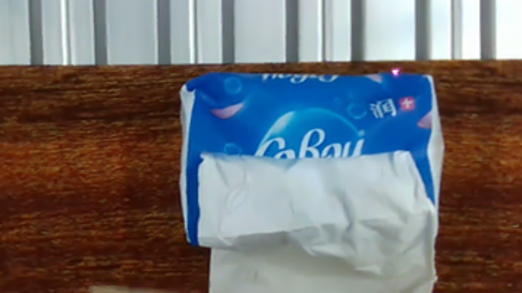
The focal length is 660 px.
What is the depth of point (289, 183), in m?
0.371
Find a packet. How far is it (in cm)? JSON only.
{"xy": [311, 158], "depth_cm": 36.9}
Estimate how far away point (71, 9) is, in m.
0.419
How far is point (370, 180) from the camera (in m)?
0.368
